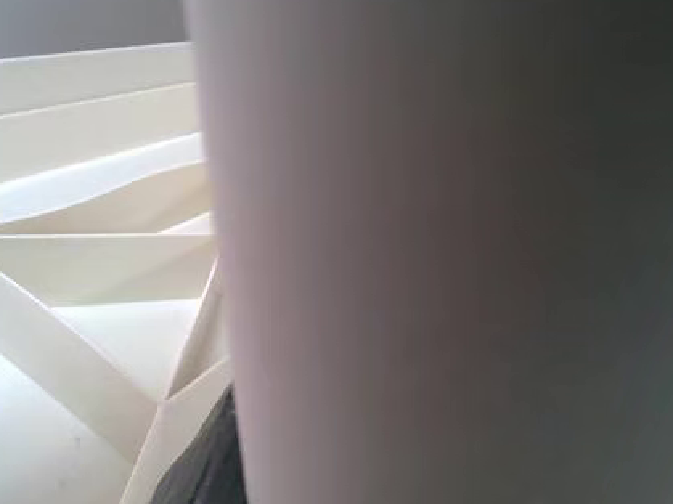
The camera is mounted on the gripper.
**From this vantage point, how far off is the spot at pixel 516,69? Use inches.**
Roughly 1.8 in

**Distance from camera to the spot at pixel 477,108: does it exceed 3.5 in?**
No

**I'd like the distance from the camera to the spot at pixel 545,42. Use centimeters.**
Roughly 4.4 cm

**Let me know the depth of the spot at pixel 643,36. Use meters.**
Roughly 0.043 m

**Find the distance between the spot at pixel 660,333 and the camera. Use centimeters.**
Roughly 4.8 cm

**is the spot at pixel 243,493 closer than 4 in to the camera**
Yes

